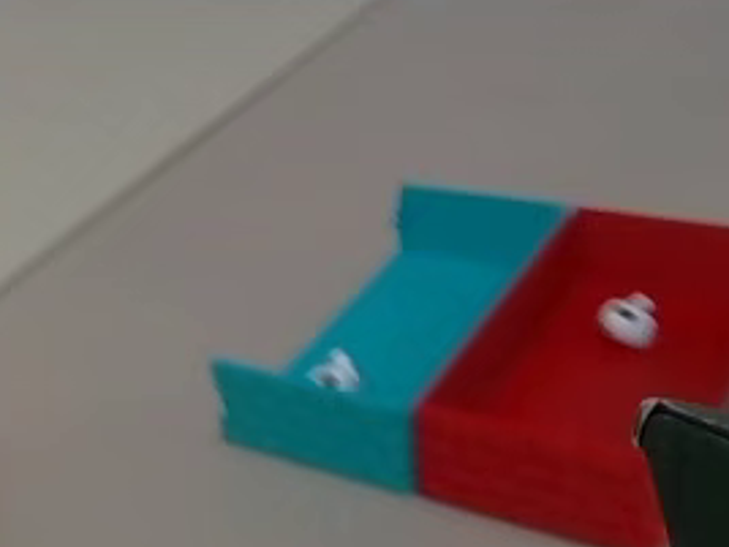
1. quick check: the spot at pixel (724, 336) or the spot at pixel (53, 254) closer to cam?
The spot at pixel (724, 336)
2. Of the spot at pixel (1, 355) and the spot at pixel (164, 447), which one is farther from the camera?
The spot at pixel (1, 355)
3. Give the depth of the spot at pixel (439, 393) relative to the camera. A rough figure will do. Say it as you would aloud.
Thirty-three centimetres
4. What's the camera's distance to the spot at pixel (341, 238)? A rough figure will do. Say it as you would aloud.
Forty-eight centimetres
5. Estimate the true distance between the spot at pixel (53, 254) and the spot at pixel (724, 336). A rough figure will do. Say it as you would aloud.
Twenty-nine centimetres
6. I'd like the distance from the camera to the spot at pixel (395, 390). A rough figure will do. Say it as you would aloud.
Thirty-seven centimetres
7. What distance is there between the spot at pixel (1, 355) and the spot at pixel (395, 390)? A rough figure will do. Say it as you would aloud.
Sixteen centimetres
